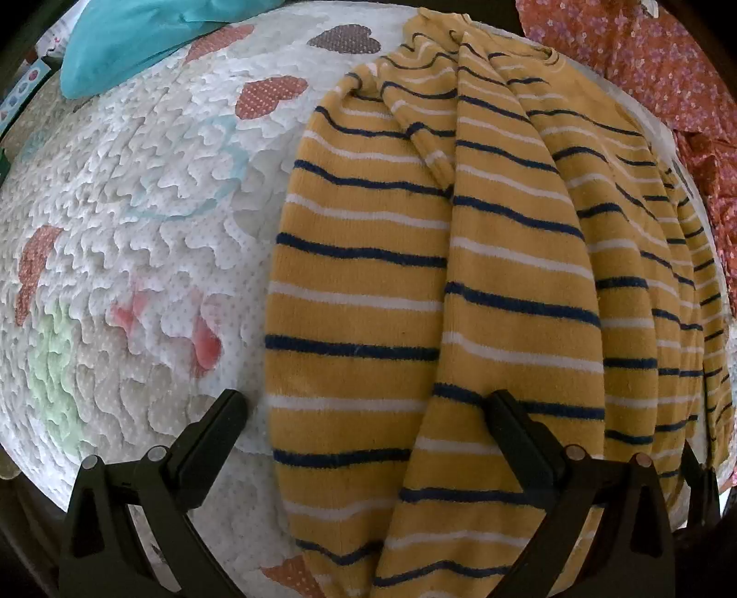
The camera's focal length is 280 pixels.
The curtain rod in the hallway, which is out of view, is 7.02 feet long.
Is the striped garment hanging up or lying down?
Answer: The striped garment is lying down on the quilted cover.
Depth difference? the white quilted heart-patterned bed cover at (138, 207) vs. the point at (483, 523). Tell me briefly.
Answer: Roughly 4.7 cm.
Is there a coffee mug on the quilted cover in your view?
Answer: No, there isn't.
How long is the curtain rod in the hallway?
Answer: The curtain rod in the hallway is 7.02 feet long.
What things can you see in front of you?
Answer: I can see a striped yellow garment, a white quilted cover with hearts, a teal item at the top left, a red patterned fabric at the top right, and my black gripper fingers.
